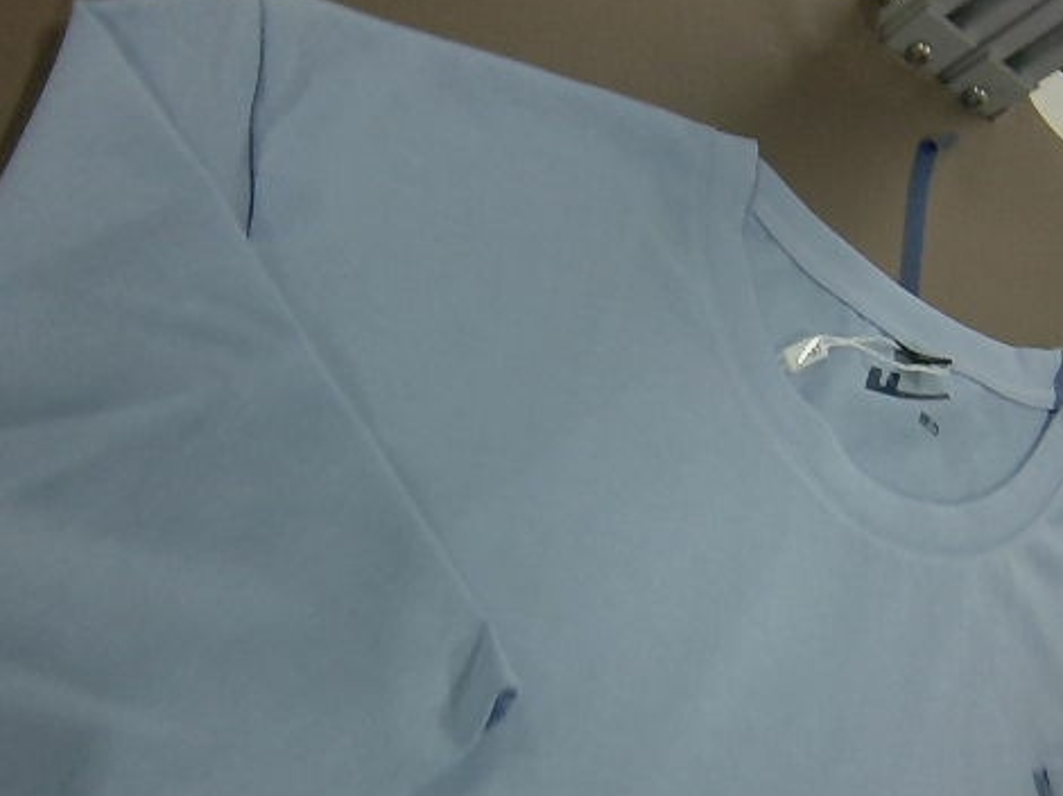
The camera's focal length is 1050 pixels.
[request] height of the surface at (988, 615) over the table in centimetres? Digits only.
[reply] 0.0
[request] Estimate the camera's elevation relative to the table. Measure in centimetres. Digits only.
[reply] 22.9
